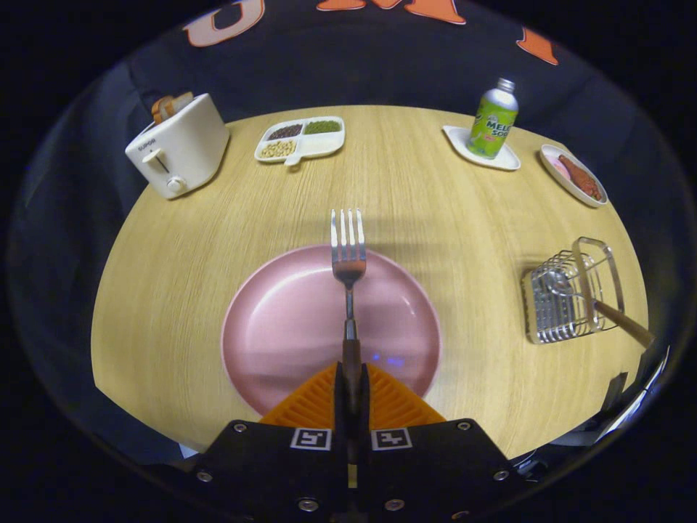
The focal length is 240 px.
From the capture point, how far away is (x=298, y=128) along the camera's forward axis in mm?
401

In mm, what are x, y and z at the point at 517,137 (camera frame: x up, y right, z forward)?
(359, 412, 394)

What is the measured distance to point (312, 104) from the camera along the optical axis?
1.871 feet

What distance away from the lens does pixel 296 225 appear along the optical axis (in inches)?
11.70

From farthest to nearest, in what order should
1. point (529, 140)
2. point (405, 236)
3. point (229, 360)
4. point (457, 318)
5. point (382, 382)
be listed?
point (529, 140) > point (405, 236) > point (457, 318) > point (229, 360) > point (382, 382)

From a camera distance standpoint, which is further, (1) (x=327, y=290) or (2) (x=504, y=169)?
(2) (x=504, y=169)

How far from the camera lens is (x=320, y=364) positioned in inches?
8.25

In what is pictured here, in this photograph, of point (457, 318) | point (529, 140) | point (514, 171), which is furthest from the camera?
point (529, 140)

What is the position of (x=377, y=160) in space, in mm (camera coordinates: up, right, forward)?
(186, 45, 350)

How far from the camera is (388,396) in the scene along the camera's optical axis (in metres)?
0.10

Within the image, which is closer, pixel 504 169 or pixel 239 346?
pixel 239 346

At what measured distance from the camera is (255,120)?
47.9 cm

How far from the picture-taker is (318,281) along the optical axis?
0.813 ft

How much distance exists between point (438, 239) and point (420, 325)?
0.405 ft

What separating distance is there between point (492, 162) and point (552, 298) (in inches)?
11.95

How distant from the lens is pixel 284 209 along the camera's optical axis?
313 mm

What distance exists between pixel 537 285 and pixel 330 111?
57.8cm

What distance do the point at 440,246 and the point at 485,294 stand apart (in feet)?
0.27

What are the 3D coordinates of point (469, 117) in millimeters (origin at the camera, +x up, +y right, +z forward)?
(434, 307, 445)

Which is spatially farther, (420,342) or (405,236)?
(405,236)

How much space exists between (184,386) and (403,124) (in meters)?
0.64

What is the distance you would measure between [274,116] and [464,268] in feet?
1.93

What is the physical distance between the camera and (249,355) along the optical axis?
0.21 metres
